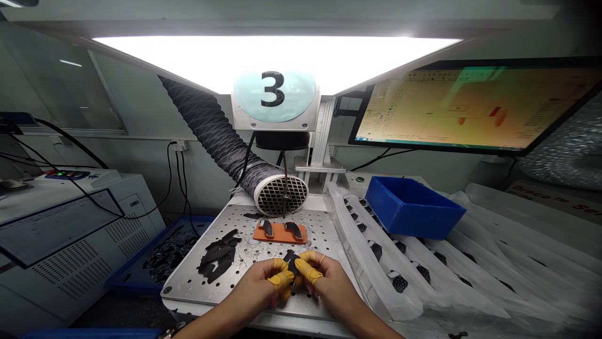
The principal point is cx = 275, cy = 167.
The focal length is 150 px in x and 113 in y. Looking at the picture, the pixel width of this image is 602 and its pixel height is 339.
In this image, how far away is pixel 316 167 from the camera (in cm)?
50.8

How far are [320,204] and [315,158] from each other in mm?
210

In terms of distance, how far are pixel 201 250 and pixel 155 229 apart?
3.232ft

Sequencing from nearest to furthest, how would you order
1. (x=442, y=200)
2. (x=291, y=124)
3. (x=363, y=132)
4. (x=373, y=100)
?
(x=291, y=124) → (x=442, y=200) → (x=373, y=100) → (x=363, y=132)

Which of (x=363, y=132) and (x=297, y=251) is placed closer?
(x=297, y=251)

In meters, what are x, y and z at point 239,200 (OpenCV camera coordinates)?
(-0.126, 0.154, 0.518)

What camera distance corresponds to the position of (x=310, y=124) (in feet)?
0.55

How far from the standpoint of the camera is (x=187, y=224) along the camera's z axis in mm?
1168

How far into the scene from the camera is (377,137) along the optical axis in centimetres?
44.0

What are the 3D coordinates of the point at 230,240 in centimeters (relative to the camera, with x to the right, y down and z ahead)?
(-10.1, 21.8, 33.1)

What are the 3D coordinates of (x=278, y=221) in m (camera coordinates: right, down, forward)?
(0.008, 0.199, 0.407)

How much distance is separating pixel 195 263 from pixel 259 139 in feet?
1.10

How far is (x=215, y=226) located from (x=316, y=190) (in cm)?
39.1

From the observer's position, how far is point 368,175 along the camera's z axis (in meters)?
0.64

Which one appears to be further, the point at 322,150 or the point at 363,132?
the point at 322,150

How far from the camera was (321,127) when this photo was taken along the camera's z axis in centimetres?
46.5

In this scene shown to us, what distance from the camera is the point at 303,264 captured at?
0.23m

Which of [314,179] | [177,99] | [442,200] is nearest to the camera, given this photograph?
[442,200]

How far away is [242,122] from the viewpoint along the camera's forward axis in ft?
0.57

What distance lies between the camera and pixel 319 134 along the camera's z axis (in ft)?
1.57

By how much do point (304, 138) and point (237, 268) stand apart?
33.3 cm

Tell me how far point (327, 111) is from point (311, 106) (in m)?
0.34

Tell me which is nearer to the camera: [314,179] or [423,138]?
[423,138]
